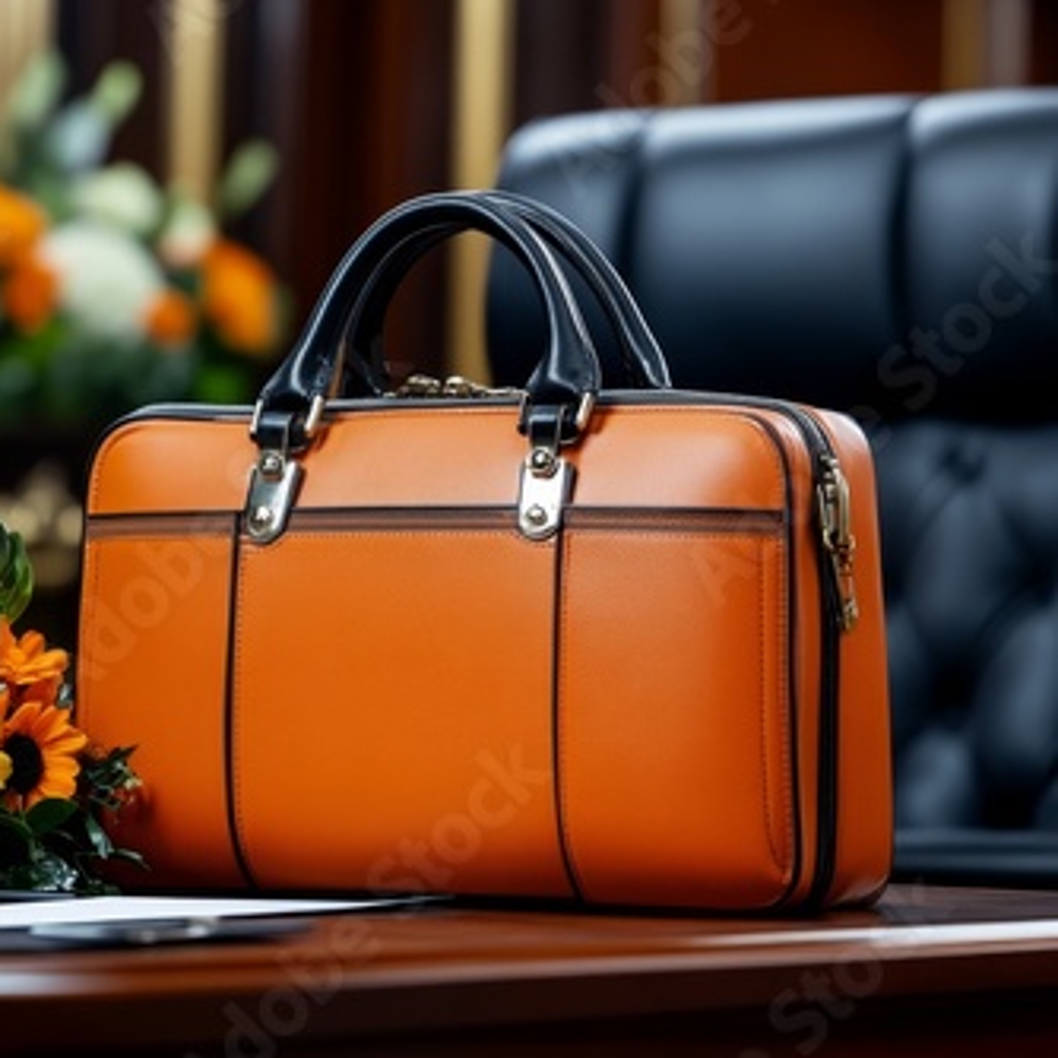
1. If you measured straight from the white paper document at (x=58, y=910) to the orange leather briefcase at (x=495, y=619) with a ruler, what would you get? (Unit: centimeters) Just the number.
26
2. Estimate, in the real 3D scene, the distance from pixel (x=93, y=828) to the briefcase side panel at (x=863, y=692). (Unit: centimeters) Just the number.
37
3. Need depth of the white paper document at (x=58, y=910) from the camera. (Unit: centimeters) Just the number.
199
4. The briefcase side panel at (x=863, y=692) is how far from the camera? (Unit: centimeters) Just the number.
210
5. What's the depth to the orange leather briefcase? (Unit: centimeters) Just the number.
210
6. depth of pixel (x=416, y=682)
(Unit: centimeters) Just the number.
212
7. how far between pixel (x=331, y=568) and pixel (x=416, y=682)
(Unit: centimeters) Just the number.
8
